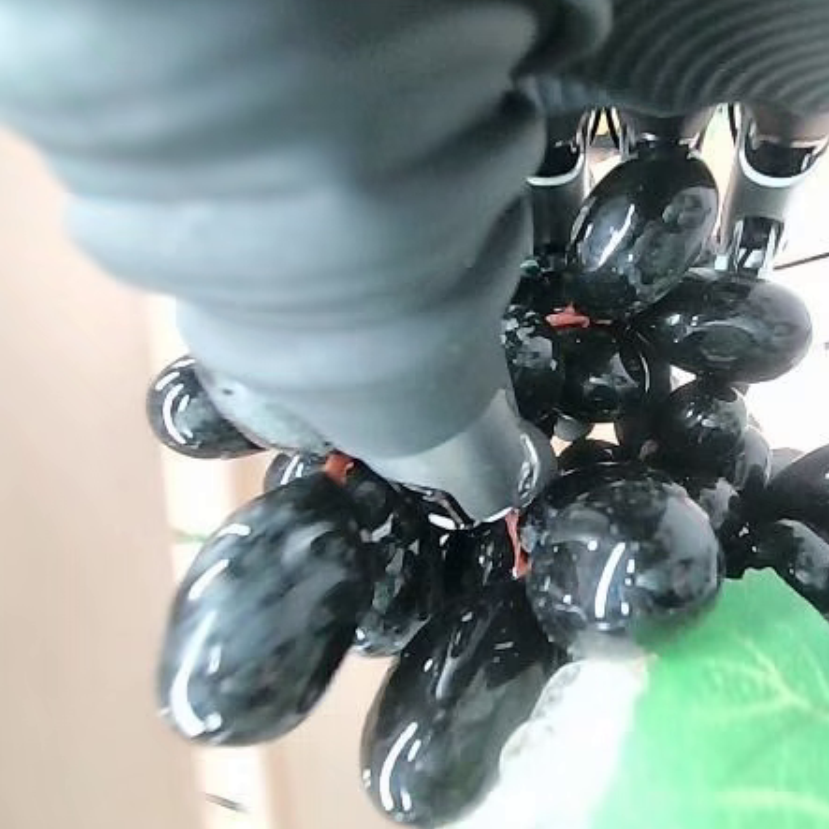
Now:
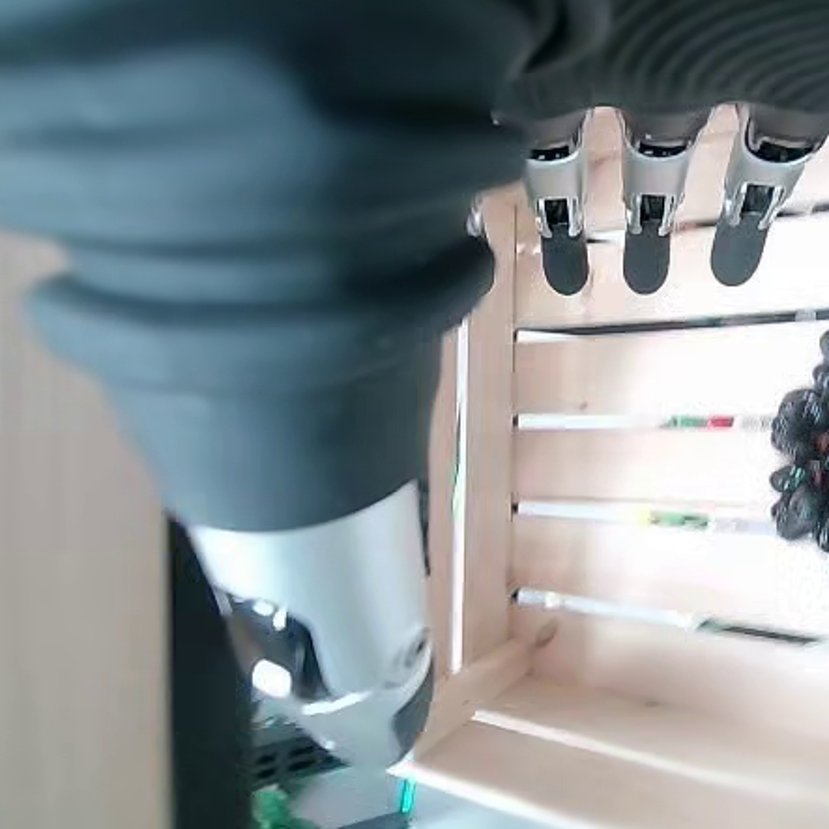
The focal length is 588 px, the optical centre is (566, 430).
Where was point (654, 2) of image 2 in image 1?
on the gripper
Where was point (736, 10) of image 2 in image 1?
on the gripper
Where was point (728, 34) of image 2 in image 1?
on the gripper
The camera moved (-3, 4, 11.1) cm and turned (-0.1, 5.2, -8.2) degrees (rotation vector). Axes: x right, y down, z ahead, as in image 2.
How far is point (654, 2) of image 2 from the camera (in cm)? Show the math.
Same point in image 1: it moves with the camera, so can't triangulate
Estimated depth ≈ 6.5 cm
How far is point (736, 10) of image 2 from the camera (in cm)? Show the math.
Same point in image 1: it moves with the camera, so can't triangulate
Estimated depth ≈ 6.8 cm
